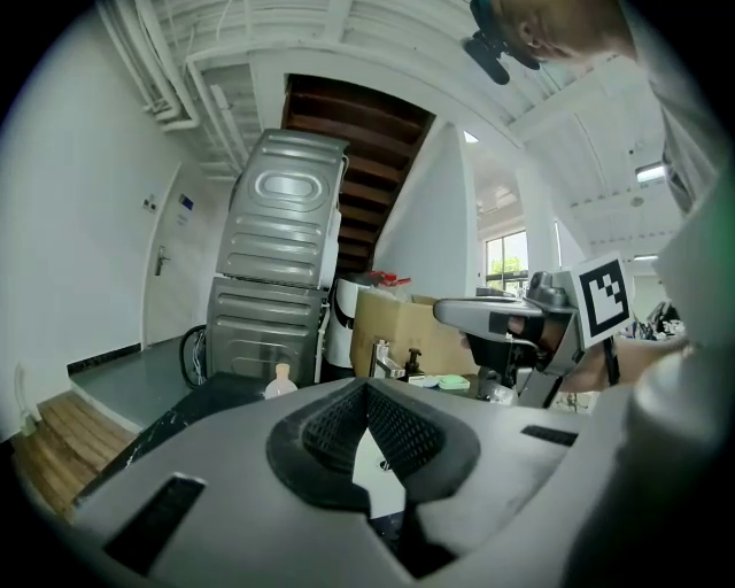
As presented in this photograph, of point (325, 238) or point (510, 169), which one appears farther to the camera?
point (510, 169)

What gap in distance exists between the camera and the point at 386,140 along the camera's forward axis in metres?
1.287

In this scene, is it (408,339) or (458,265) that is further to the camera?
(458,265)

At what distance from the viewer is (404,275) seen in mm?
1673

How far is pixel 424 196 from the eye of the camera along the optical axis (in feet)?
4.725

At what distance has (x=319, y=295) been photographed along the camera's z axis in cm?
74.6

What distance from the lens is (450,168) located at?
1094mm

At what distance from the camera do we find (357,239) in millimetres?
2151

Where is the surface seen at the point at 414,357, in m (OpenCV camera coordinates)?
(0.152, 0.209, 0.532)

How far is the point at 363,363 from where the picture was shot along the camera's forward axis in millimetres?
755

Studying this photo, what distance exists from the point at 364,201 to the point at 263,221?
1.361 meters

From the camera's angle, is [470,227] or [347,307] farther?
[347,307]

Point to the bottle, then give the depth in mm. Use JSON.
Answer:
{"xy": [279, 383], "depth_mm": 338}

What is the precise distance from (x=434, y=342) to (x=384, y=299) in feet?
0.815

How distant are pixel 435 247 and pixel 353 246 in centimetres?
132.5

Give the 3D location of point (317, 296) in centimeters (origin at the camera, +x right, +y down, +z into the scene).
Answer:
(-21.7, 1.6, 74.3)

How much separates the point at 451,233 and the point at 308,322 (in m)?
1.046

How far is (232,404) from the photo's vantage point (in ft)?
0.991
